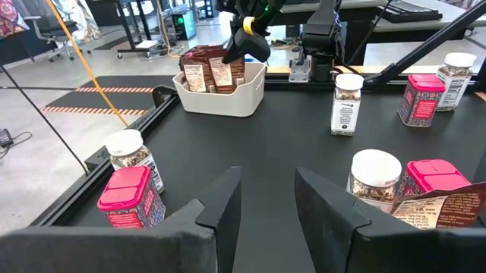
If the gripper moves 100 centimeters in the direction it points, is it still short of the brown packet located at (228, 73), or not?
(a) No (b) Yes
(a)
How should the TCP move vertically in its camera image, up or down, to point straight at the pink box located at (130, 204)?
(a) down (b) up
(a)
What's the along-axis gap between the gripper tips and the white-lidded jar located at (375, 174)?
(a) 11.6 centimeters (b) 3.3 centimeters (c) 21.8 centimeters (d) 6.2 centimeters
(a)
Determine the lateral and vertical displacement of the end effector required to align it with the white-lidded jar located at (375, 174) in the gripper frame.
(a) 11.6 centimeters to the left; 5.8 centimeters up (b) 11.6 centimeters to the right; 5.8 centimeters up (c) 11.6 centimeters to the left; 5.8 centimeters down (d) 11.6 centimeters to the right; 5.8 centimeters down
(d)
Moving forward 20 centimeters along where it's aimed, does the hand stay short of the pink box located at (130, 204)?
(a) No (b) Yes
(a)
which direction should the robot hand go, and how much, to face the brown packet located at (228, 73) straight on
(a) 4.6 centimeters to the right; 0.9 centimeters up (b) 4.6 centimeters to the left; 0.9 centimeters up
(b)
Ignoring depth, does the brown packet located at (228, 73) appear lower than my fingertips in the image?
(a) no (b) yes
(a)
